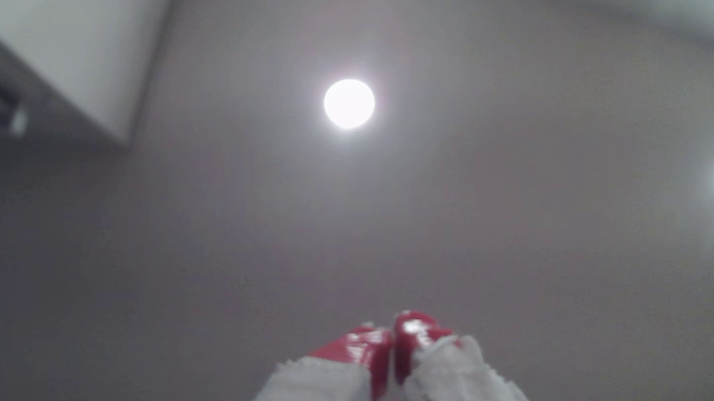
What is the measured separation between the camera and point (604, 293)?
2.836 ft

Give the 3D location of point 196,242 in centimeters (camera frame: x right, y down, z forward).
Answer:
(-23.8, 6.2, 87.9)

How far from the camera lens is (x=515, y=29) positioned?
96.4 centimetres

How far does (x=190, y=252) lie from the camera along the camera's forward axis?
87.5 centimetres

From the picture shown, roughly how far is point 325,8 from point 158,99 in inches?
12.34

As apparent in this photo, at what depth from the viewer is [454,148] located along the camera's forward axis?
0.914m

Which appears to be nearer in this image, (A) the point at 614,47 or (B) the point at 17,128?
(B) the point at 17,128

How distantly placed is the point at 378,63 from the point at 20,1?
567 mm

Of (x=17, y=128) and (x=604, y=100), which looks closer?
(x=17, y=128)

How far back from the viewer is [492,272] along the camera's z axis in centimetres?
87.2

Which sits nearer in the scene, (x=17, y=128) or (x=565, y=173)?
(x=17, y=128)

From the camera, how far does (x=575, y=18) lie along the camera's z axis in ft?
3.191

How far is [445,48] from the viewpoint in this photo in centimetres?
95.4

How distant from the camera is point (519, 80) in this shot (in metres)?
0.942

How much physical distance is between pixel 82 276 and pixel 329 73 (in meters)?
0.508

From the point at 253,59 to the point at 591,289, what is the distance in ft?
2.119

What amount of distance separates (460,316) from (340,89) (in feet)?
1.280

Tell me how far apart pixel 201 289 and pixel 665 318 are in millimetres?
736

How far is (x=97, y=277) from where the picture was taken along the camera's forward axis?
2.832ft

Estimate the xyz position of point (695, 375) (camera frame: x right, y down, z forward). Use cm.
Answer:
(57.6, 29.5, 83.2)

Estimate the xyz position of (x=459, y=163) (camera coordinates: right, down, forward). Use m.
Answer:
(0.154, -0.057, 0.909)
